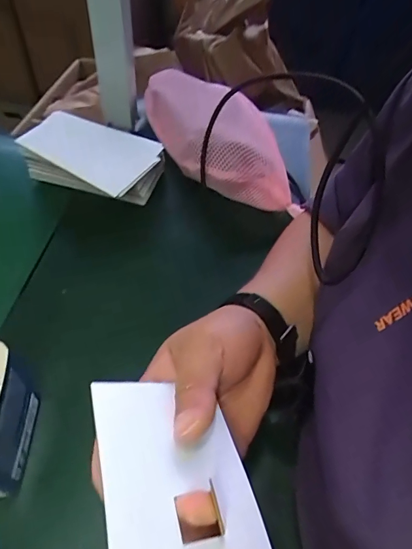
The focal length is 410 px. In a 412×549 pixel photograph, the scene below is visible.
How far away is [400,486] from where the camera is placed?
0.219 metres

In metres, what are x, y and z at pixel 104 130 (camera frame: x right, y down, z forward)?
(-0.123, -0.175, 0.499)

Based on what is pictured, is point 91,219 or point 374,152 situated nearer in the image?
point 374,152

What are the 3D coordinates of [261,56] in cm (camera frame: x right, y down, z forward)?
(13.1, -51.7, 97.2)

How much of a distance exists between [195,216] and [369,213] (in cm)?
25.0

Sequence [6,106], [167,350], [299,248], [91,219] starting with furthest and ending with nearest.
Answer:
[6,106], [91,219], [299,248], [167,350]

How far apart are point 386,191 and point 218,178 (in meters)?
0.246

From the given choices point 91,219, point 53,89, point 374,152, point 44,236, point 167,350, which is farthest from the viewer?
point 53,89

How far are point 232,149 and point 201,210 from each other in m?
0.079

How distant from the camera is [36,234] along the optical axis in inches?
20.91

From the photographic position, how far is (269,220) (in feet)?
1.607

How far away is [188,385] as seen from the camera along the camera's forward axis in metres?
0.229

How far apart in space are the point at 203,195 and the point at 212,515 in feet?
1.231

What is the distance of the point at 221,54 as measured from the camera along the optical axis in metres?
0.860

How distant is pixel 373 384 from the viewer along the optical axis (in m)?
0.251

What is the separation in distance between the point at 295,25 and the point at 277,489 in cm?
96.6

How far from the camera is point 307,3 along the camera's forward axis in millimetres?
929

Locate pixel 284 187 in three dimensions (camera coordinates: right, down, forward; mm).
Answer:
(94, -105, 491)

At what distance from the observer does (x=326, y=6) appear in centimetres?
98.9

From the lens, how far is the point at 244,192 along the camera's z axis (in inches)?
19.46

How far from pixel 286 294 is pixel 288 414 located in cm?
9.9

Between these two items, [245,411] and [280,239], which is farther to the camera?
[280,239]

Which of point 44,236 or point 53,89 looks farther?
point 53,89
